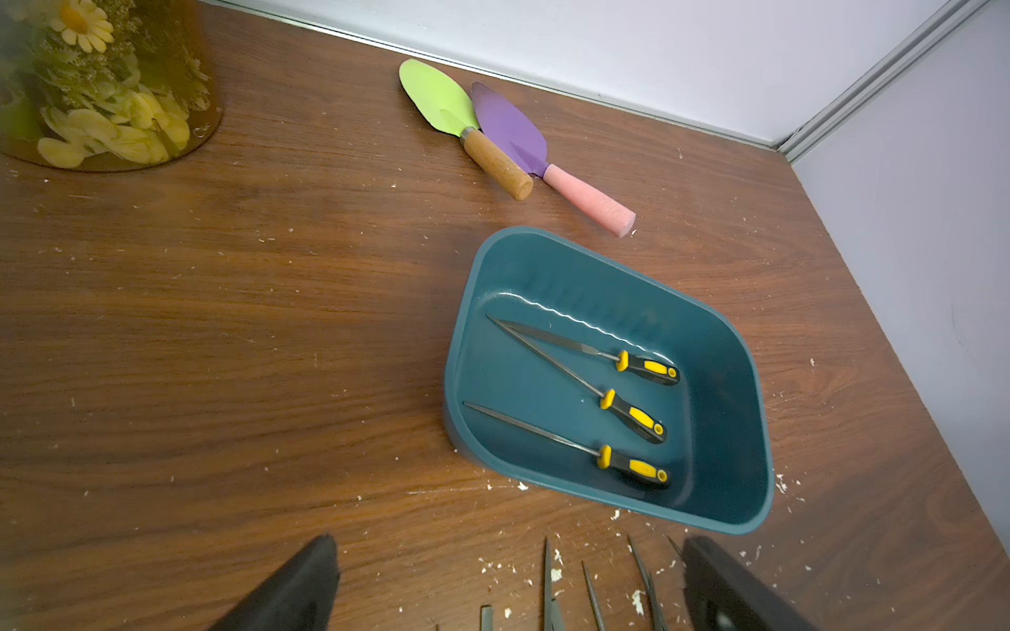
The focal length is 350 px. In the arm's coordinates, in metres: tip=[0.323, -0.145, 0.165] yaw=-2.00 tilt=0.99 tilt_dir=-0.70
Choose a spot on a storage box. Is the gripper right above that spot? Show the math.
Storage box: at (722, 426)
Going straight down, the gripper lands at: (416, 538)
Error right in the image: about 0.237 m
Error up in the image: about 0.076 m
Image right, in the arm's axes = (cos(yaw), sin(yaw)) = (cos(-2.00), sin(-2.00)) = (-0.416, -0.909)
Image up, in the arm's axes = (-sin(yaw), cos(yaw)) = (0.909, -0.416)
Move = error right * image right + error up * image up = 0.237 * (-0.416, -0.909) + 0.076 * (0.909, -0.416) = (-0.030, -0.247) m
Goal = tip + move = (0.323, -0.145) + (-0.030, -0.247) = (0.293, -0.392) m
Distance to move = sqrt((-0.030)^2 + (-0.247)^2) = 0.249 m
Lined up (within 0.02 m)? 0.249 >= 0.02, so no
